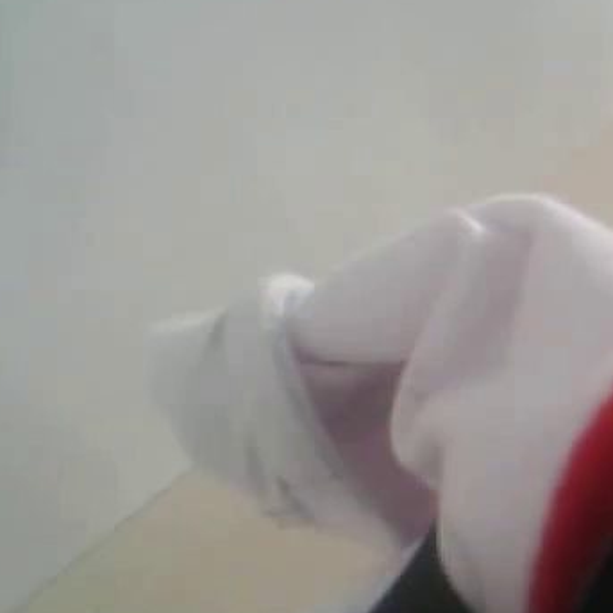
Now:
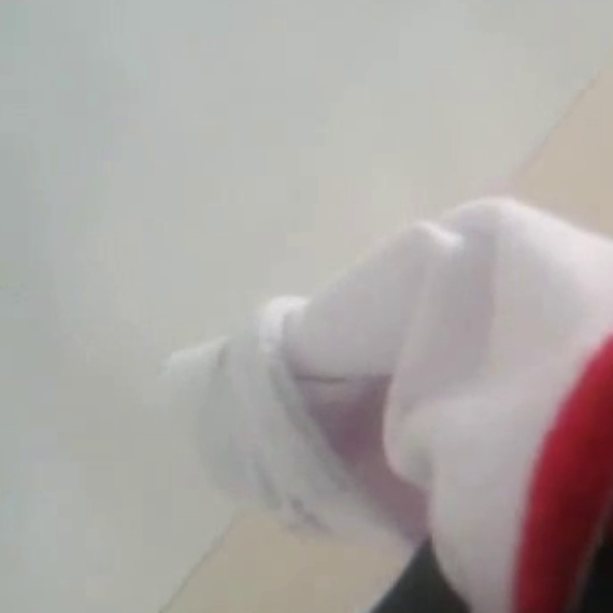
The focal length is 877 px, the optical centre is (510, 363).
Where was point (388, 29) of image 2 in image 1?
[328, 114]
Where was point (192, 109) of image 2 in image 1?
[116, 150]
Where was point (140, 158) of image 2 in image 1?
[52, 185]
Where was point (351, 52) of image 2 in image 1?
[287, 127]
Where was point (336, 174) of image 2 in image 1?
[250, 237]
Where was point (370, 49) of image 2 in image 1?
[307, 128]
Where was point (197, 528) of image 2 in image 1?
[24, 567]
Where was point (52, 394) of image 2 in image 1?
out of view
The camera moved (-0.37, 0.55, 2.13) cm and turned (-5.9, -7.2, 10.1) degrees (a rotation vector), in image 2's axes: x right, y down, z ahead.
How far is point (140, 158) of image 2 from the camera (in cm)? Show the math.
Match in image 1: (52, 185)
Lens distortion: too large to triangulate
Depth ≈ 57.6 cm
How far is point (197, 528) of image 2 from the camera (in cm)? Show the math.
Match in image 1: (24, 567)
Lens distortion: too large to triangulate
Depth ≈ 70.2 cm
